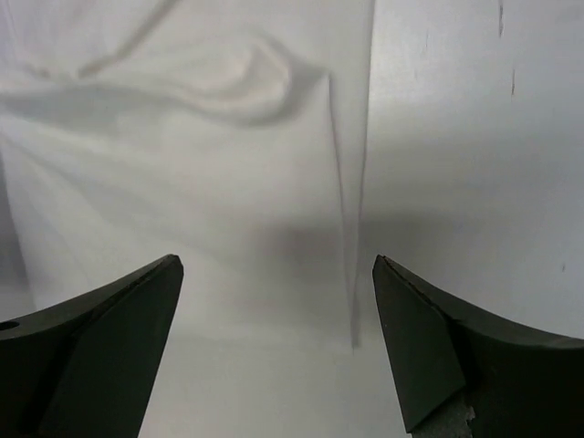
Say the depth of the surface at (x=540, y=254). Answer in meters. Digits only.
0.214

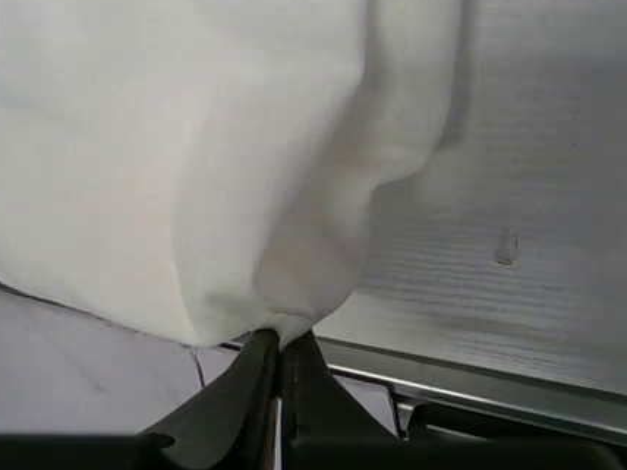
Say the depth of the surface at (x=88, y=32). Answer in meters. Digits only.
0.133

